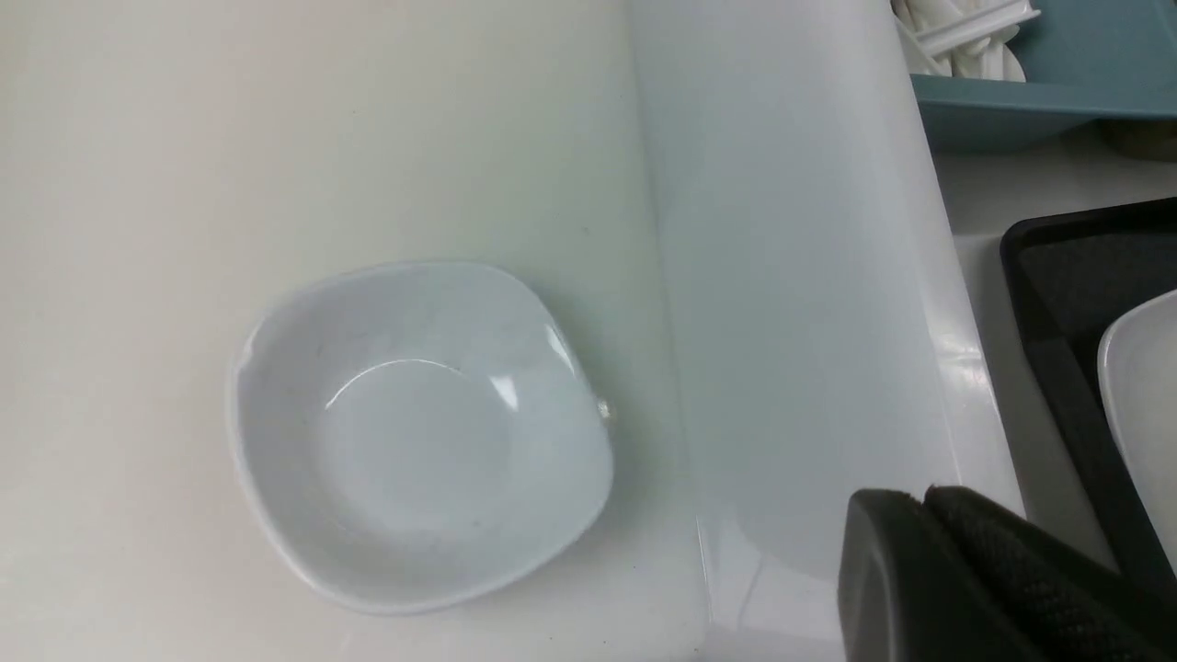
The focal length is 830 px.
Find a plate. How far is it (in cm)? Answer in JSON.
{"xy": [418, 435], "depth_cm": 32.1}
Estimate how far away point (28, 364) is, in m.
0.290
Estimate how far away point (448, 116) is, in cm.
37.3
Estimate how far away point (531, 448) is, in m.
0.331
